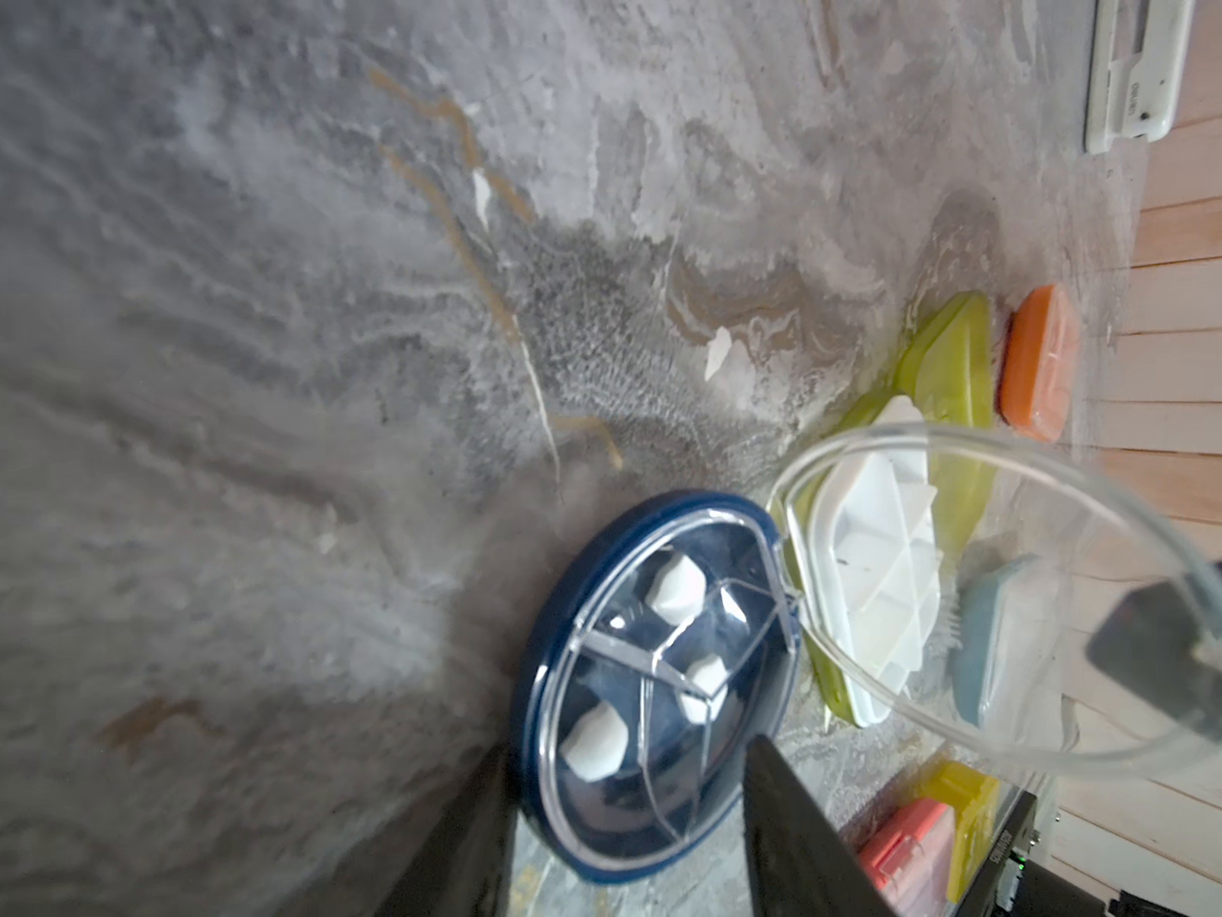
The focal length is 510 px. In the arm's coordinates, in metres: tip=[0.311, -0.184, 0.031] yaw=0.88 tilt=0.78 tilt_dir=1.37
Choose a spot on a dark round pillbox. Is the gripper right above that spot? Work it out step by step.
Dark round pillbox: at (648, 698)
Going straight down, the gripper lands at: (612, 745)
Gap right in the picture ~ 0.010 m
Gap up in the picture ~ 0.005 m
Picture right, in the arm's axes = (cos(yaw), sin(yaw)) = (cos(0.88), sin(0.88)) = (0.637, 0.771)
Picture up, in the arm's axes = (-sin(yaw), cos(yaw)) = (-0.771, 0.637)
Move = gap right * picture right + gap up * picture up = 0.010 * (0.637, 0.771) + 0.005 * (-0.771, 0.637) = (0.003, 0.011) m
Goal = tip + move = (0.311, -0.184) + (0.003, 0.011) = (0.314, -0.173) m
Distance to move = sqrt(0.003**2 + 0.011**2) = 0.011 m
Lined up (within 0.02 m)? 0.011 < 0.02, so yes
